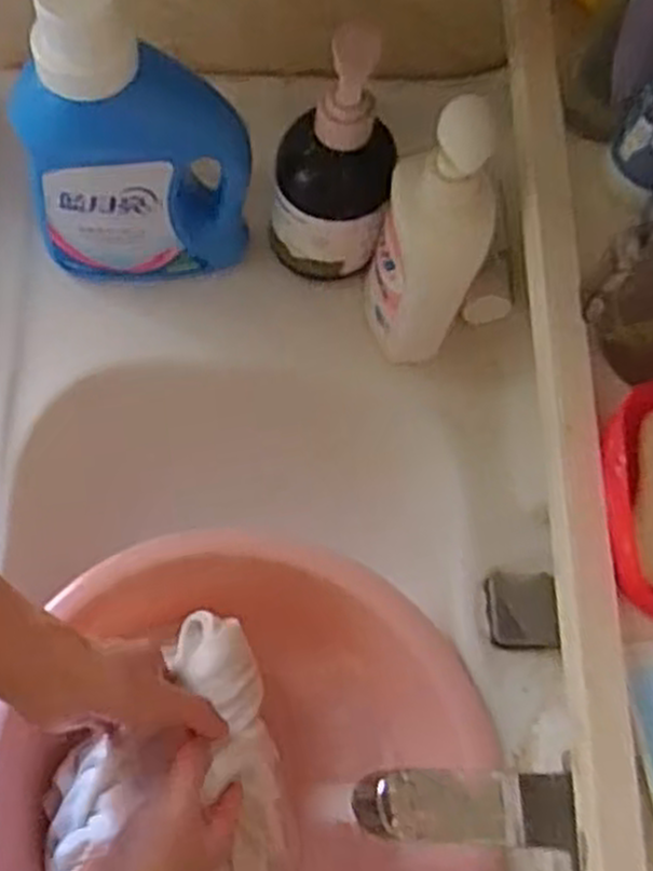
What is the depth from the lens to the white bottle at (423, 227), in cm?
53.6
